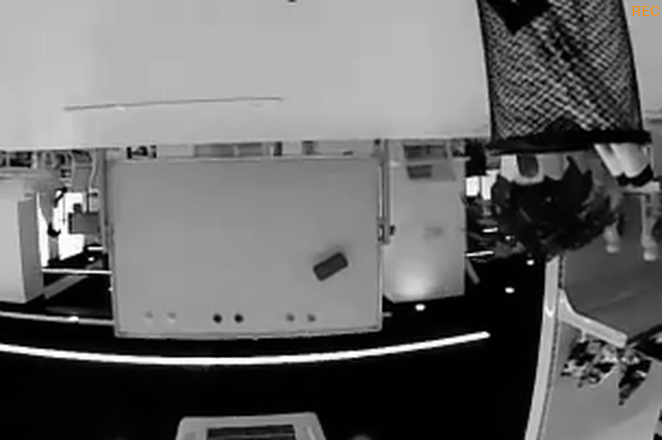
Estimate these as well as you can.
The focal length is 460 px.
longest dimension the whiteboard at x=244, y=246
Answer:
34.2 inches
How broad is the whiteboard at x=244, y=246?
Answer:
23.0 inches
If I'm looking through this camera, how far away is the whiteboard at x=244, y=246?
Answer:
56.0 inches
